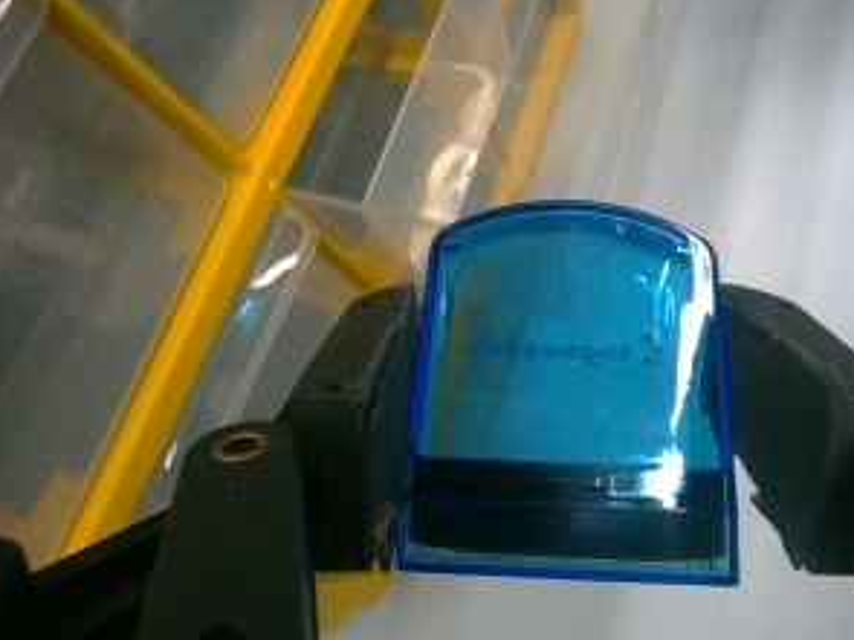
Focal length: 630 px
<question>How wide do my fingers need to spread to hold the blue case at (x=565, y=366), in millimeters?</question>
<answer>43 millimeters.</answer>
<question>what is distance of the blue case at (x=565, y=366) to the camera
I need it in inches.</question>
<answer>3.4 inches.</answer>
